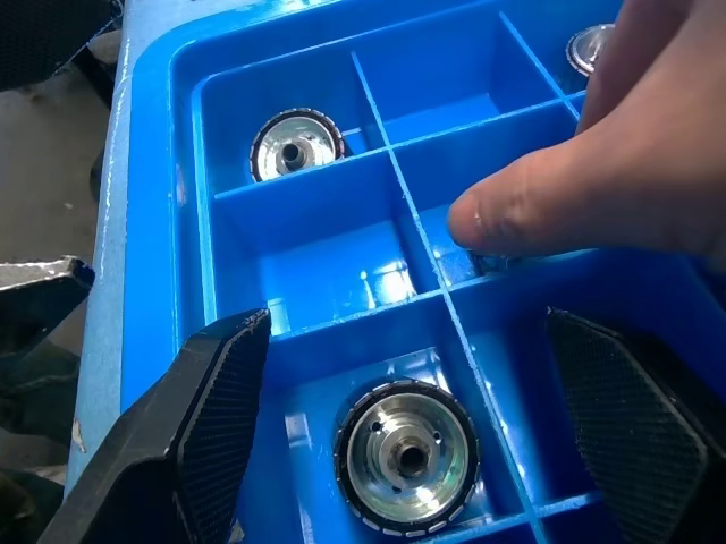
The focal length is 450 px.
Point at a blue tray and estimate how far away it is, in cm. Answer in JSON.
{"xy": [439, 90], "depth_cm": 17.8}
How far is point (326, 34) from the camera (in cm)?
15.4
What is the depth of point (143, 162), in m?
0.13
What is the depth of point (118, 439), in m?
0.06
